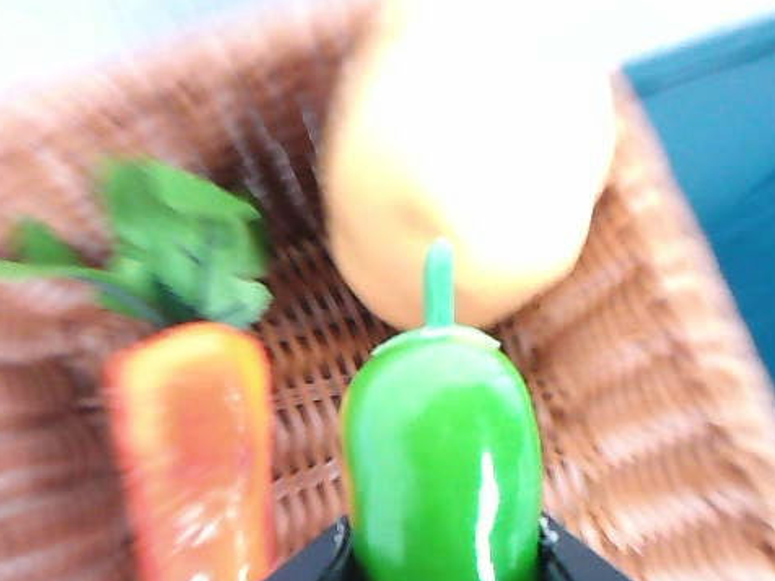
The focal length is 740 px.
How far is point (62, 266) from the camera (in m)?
0.196
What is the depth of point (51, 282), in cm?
21.0
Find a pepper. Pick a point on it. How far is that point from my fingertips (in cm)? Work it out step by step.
Where the fingertips would meet: pixel (444, 537), depth ≈ 13.3 cm
Pepper: pixel (448, 536), depth ≈ 9.9 cm
Ahead = object depth - fingertip depth = 9.9 - 13.3 = -3.4 cm
Right of the fingertips ≈ 0.1 cm
Down from the fingertips ≈ -0.7 cm
Distance = √(ahead² + right² + down²) = √((-3.4)² + 0.1² + (-0.7)²) = 3.5 cm
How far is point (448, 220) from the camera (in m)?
0.160
